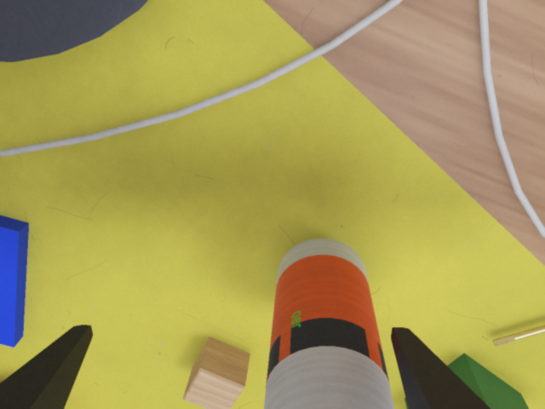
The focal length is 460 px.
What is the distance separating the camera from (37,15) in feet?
0.57

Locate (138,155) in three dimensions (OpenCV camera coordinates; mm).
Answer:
(-61, -22, 209)

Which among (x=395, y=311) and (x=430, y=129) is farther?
(x=395, y=311)

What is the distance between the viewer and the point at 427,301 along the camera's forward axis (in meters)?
0.23

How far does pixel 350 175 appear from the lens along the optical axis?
0.675 feet

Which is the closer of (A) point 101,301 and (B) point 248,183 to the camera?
(B) point 248,183

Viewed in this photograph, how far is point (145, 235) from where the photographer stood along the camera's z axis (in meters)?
0.23

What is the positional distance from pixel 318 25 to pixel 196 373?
17.4 centimetres

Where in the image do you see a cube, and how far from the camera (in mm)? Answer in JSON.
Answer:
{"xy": [217, 376], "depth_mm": 230}

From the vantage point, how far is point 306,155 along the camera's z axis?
0.666ft

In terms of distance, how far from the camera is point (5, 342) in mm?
251

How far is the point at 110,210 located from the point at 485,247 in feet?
0.59

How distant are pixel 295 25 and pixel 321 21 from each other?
0.01 metres

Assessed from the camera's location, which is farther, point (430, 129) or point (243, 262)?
point (243, 262)

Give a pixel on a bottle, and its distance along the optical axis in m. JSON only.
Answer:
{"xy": [324, 333], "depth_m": 0.159}

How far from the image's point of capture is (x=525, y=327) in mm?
234

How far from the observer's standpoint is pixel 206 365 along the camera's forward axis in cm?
23.2

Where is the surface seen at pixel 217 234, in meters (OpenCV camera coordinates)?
(-0.027, 0.015, 0.223)

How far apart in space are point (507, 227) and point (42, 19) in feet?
0.70
